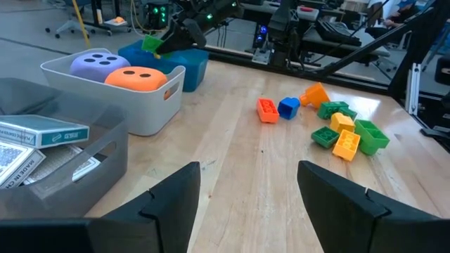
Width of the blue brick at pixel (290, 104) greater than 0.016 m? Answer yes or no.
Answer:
yes
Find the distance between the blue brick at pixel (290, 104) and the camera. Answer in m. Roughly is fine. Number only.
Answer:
0.47
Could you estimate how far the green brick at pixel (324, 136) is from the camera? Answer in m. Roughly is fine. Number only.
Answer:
0.41
